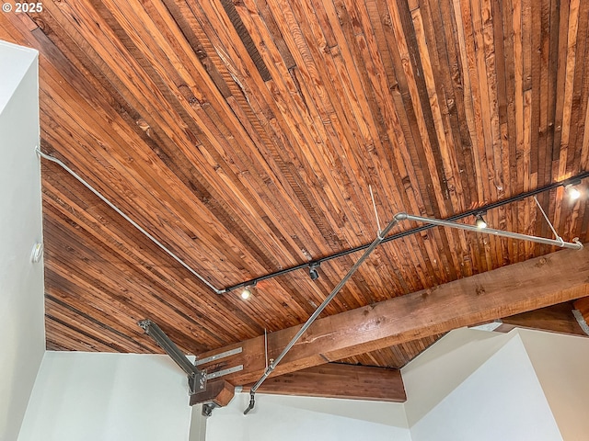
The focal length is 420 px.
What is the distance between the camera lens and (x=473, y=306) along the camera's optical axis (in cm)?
414

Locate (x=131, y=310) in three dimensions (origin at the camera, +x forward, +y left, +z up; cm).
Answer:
(435, 170, -94)

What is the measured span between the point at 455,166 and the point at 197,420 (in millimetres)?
4081

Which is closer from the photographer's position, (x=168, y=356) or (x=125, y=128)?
(x=125, y=128)

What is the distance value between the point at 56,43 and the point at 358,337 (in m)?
3.74

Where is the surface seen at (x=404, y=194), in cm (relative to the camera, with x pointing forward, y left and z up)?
(333, -88, 21)

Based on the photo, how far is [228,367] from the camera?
511 centimetres

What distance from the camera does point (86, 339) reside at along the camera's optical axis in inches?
185

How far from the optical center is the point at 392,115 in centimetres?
274

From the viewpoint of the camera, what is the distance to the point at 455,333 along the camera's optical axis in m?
5.88

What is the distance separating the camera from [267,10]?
215 centimetres

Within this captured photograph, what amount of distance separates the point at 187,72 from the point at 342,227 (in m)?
1.81

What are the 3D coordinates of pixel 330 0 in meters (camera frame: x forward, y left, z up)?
(2.13, -0.19, 1.13)

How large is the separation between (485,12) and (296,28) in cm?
102

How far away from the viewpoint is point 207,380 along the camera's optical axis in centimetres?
512

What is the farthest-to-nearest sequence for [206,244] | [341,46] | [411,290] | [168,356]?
[168,356] > [411,290] > [206,244] > [341,46]

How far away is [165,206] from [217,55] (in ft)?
4.41

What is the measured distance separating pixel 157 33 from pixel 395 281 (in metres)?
3.18

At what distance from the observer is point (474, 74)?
2551 millimetres

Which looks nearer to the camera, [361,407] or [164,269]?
[164,269]

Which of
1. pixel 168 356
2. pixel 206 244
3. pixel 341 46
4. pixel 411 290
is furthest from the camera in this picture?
pixel 168 356

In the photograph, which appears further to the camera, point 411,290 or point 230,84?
point 411,290

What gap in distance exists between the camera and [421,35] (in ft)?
7.62
